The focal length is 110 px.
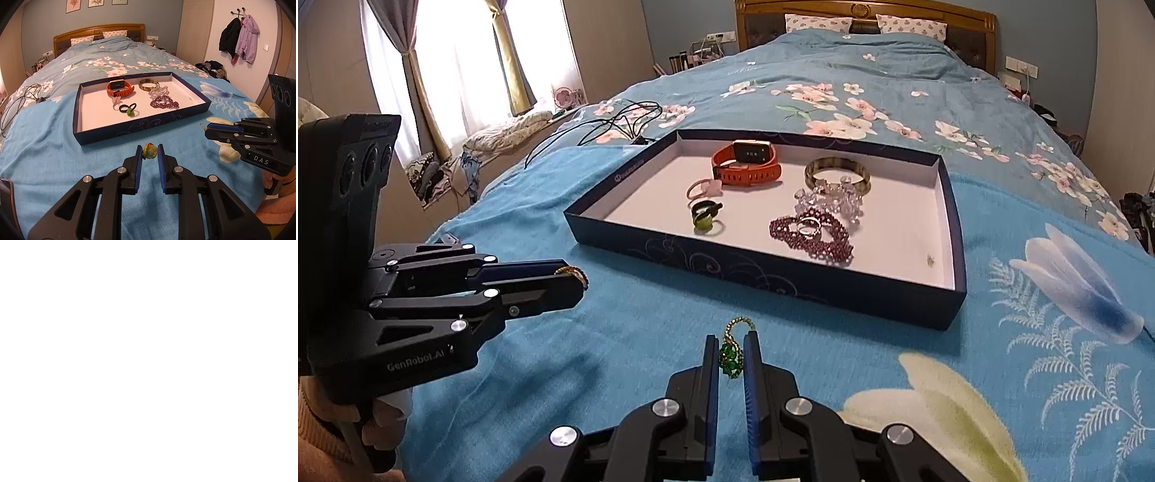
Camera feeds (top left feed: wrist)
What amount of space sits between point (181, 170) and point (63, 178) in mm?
165

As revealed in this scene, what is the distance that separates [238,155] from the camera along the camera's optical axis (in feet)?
0.565

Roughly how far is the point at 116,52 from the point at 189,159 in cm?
135.1

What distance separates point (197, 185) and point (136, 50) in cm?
137.8

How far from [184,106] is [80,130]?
240 mm

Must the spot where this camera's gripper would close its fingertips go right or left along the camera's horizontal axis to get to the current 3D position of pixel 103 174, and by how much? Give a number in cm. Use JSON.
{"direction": "left", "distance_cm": 6.4}

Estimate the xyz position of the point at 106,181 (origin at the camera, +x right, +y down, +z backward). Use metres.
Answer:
(-0.029, 0.043, -0.065)

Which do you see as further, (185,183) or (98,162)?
(98,162)

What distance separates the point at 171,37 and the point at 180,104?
258.4 centimetres

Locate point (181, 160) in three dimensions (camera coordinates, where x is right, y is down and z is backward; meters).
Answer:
(0.052, 0.066, -0.166)

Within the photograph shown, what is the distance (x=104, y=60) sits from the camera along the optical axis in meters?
0.710

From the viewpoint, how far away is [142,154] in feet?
0.364

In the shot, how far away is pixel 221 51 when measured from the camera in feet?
4.281

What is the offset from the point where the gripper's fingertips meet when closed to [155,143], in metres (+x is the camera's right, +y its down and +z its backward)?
(0.010, 0.006, -0.057)

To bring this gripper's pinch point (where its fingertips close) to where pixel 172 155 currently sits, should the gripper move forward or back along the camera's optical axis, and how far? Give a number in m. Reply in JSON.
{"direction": "forward", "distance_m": 0.042}

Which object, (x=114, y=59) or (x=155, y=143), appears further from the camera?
(x=114, y=59)

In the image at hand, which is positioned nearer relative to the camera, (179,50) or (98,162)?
(98,162)

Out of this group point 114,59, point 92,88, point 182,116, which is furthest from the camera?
point 114,59

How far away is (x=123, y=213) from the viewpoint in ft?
0.331

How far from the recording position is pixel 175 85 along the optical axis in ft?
1.164

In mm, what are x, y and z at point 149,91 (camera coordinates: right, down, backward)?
(1, -70, -288)

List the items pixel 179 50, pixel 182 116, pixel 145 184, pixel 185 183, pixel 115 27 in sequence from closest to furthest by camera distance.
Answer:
pixel 185 183 → pixel 145 184 → pixel 182 116 → pixel 115 27 → pixel 179 50

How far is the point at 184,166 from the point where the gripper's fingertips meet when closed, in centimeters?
7.2

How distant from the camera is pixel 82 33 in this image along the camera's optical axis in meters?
1.319

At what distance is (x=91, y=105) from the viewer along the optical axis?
0.800 feet

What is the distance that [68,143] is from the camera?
16.2 cm

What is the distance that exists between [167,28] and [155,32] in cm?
31.7
